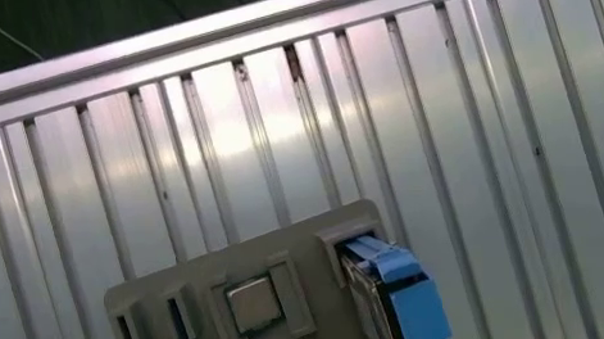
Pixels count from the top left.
**If the chip at 259,304 and the disk were towed in a line straight toward the camera, would the chip at 259,304 be in front?
(A) yes
(B) no**
B

**When the chip at 259,304 is spotted before the disk during a straight side-to-side glance across the photo, toward which side, right or left, is the glance moving?
(A) left
(B) right**
B

**Is the disk neither left of the centre nor in the exact middle of the photo?
(A) no
(B) yes**
B

**The holder at 176,310 would end up on which side, right or left, if the picture were turned through 180°?
(A) right
(B) left**
A

